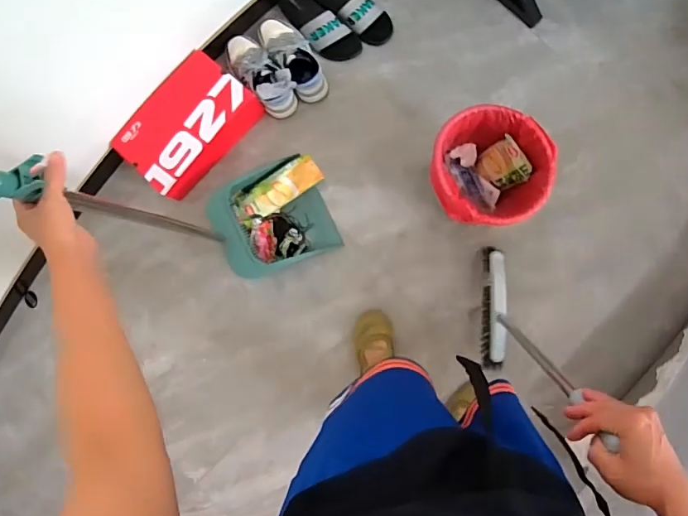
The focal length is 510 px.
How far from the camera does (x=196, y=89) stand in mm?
1222

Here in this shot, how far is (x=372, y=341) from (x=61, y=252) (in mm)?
940

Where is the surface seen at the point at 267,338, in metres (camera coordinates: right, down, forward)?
(-0.199, 0.209, 1.304)

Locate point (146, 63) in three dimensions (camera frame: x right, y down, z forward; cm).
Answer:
(-52.2, -55.6, 124.7)

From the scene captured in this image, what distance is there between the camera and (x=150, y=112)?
123.4 centimetres

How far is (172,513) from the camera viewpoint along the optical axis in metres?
0.308

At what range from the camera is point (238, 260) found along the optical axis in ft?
4.123

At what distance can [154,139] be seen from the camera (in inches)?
48.30

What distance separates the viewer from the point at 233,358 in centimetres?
130.8

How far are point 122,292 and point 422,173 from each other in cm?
88.4

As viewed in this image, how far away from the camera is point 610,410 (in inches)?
15.39

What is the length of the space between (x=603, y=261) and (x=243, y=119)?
1.021 m

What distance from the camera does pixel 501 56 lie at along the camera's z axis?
1282 millimetres

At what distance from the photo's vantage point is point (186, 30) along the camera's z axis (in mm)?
1254

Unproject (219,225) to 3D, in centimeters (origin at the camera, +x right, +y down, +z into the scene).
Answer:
(-29.3, -8.4, 118.5)
